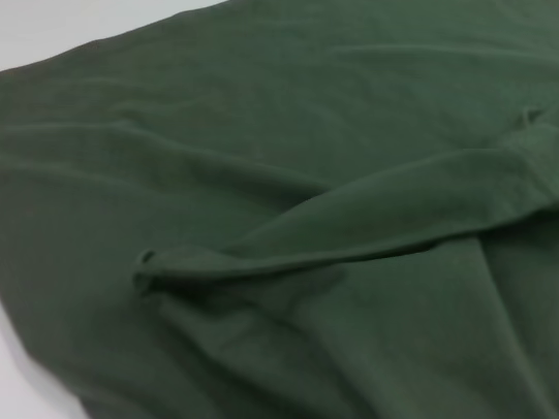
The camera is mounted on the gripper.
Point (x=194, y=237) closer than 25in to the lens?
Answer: yep
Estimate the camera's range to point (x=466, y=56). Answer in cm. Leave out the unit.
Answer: 41.2
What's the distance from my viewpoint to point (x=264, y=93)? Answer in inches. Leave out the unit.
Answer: 15.8
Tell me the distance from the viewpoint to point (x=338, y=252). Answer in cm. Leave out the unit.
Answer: 28.5
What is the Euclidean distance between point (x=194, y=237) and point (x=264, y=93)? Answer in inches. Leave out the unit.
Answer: 5.2
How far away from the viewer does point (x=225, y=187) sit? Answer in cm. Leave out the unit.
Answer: 33.5
